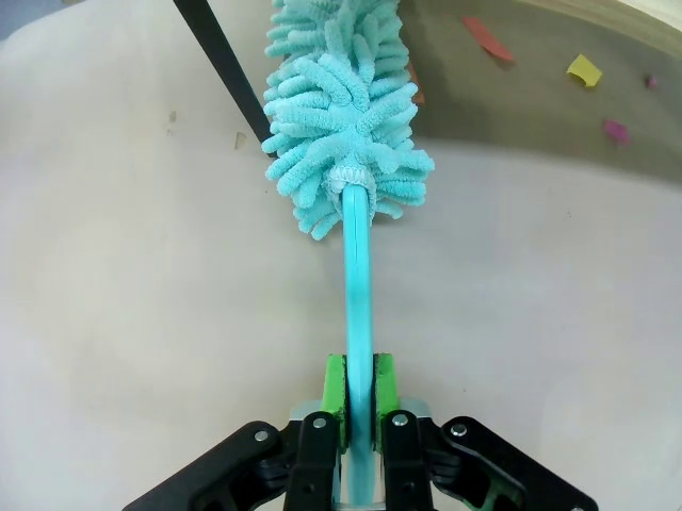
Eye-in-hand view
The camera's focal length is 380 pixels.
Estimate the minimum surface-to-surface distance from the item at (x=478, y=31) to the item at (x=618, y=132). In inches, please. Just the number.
3.5
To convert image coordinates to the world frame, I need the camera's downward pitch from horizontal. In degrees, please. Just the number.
82
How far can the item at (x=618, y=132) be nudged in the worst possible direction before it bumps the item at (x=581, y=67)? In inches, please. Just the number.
1.2
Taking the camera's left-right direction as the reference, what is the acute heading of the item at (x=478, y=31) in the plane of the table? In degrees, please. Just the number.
59
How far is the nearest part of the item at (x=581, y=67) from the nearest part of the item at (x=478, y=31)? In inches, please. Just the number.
1.9
